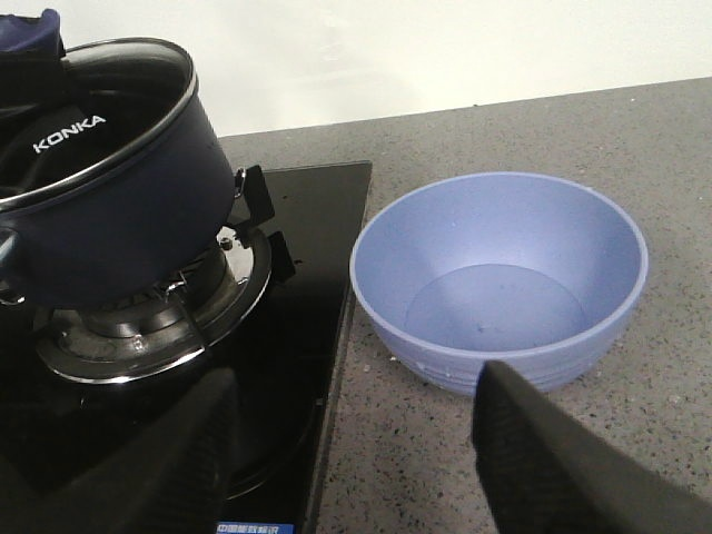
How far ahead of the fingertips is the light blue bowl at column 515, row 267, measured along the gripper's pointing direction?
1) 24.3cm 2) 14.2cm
1)
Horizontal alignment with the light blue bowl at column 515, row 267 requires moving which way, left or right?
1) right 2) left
1)
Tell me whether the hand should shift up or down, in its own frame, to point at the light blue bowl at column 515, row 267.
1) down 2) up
1)
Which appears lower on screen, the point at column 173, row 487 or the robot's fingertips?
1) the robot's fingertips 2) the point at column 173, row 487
2)
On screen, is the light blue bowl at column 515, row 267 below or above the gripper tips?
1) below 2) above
2)
